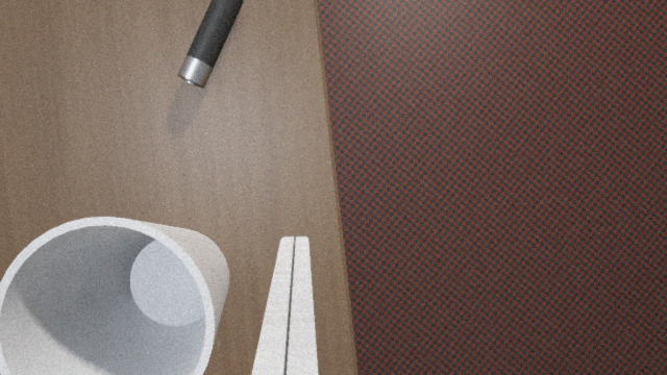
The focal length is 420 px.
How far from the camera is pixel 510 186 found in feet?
3.62

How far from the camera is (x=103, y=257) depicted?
18.8 centimetres

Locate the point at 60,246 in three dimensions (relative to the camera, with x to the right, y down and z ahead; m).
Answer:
(-0.101, 0.022, 0.154)

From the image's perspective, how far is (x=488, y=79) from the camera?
3.621 feet

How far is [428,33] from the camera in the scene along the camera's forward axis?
1099 millimetres

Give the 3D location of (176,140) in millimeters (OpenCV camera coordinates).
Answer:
(-83, -25, 221)

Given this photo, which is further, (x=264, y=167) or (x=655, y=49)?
(x=655, y=49)

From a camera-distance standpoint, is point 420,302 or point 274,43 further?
point 420,302

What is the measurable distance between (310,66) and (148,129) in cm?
9.2

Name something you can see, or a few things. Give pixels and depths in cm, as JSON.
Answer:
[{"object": "cup", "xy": [113, 300], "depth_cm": 20.1}, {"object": "battery", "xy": [208, 42], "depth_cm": 20.8}]

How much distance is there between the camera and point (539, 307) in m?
1.11

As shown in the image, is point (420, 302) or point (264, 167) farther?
point (420, 302)

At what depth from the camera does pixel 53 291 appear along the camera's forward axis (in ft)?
0.54

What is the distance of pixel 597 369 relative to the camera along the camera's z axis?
111.1cm

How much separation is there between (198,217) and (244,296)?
0.160ft

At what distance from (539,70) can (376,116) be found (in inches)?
17.80

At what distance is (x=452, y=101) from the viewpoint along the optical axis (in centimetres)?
110.1

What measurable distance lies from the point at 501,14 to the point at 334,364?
44.66 inches
